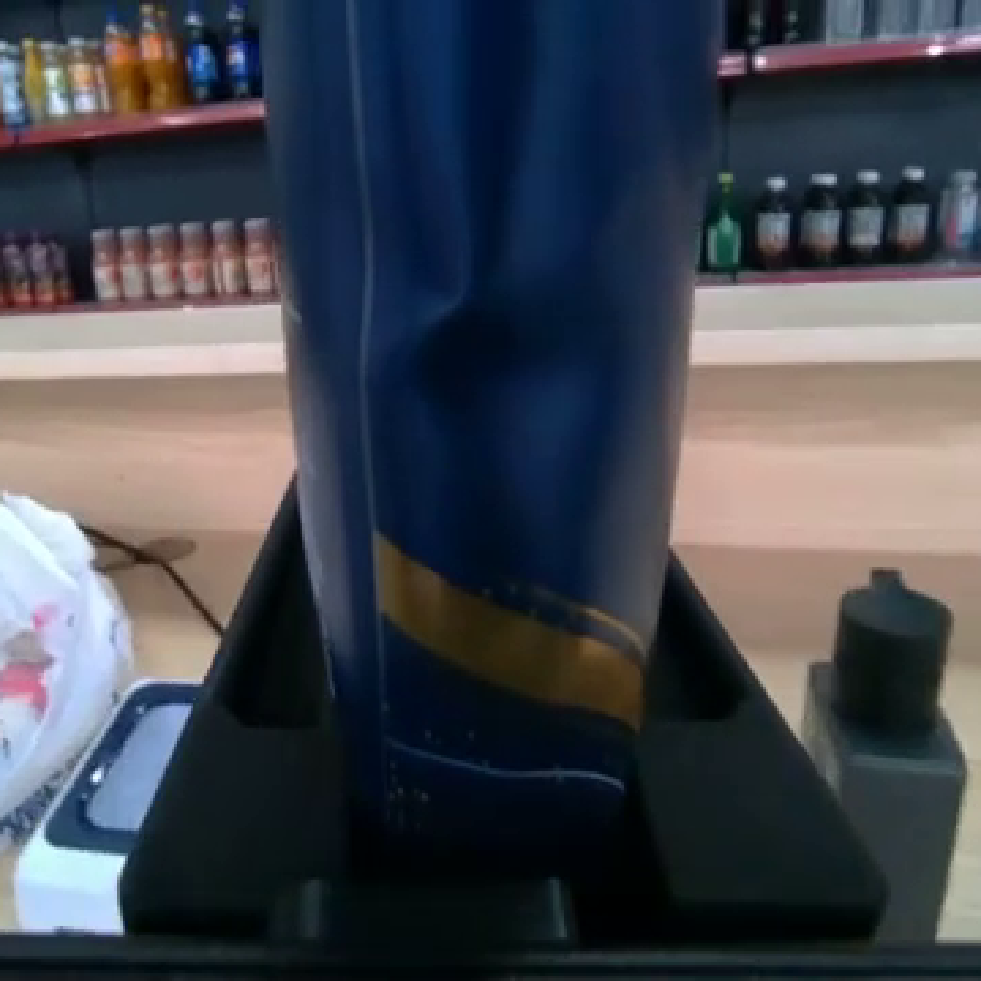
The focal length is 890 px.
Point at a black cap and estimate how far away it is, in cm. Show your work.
Pixel: (895, 622)
Edge pixels: (834, 642), (944, 660)
Span in pixels = √((944 − 834)² + (660 − 642)²) = 111 px
Actual span ≈ 3.3 cm
Depth = focal length × actual span / span in pixels = 890 × 3.3 / 111 = 26.5 cm
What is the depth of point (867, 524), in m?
0.594
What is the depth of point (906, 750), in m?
0.260
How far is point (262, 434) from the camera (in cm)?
69.4
